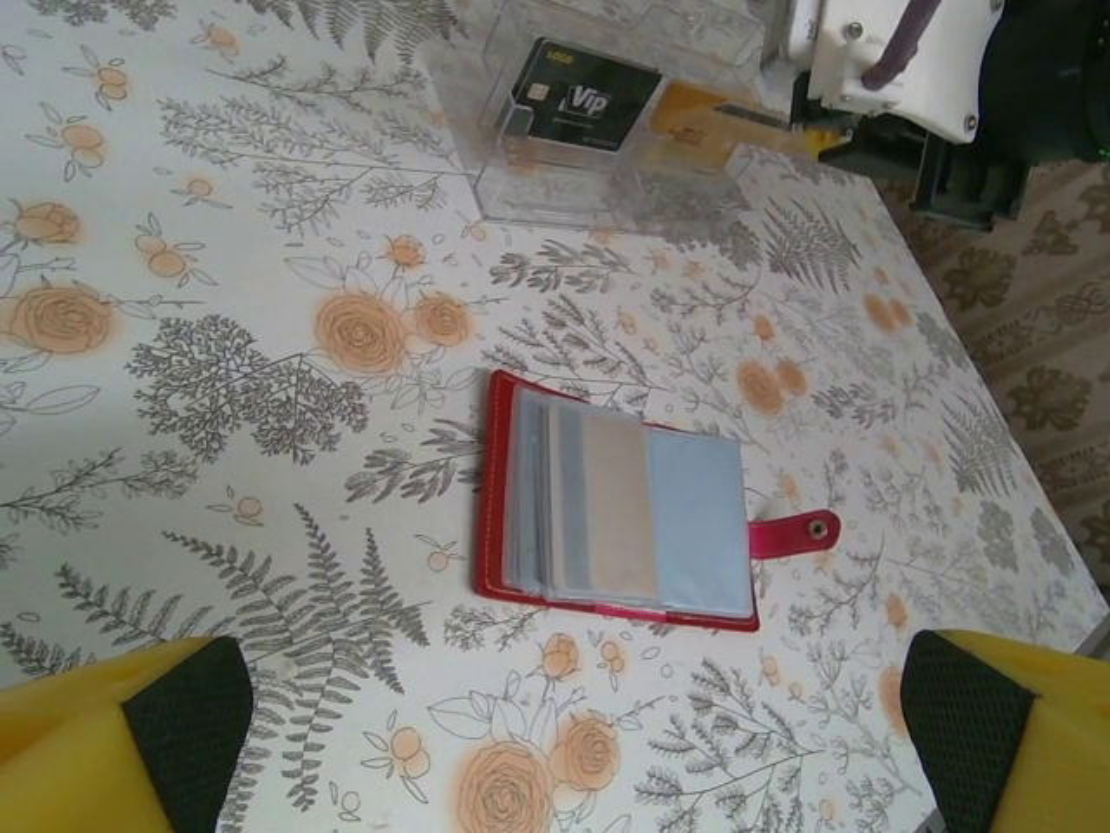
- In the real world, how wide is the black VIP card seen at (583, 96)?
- I'd put it at 0.050m.
